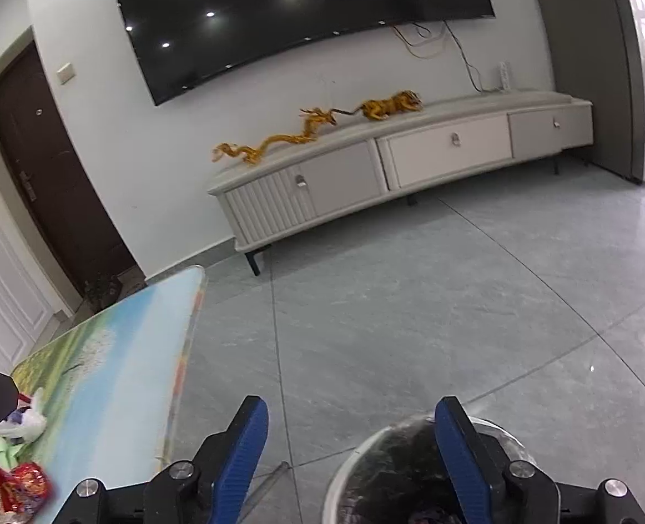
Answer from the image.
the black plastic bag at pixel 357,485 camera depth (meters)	0.33
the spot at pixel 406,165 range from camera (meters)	1.28
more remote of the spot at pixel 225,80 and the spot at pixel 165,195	spot at pixel 165,195
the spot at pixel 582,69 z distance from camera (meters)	1.15
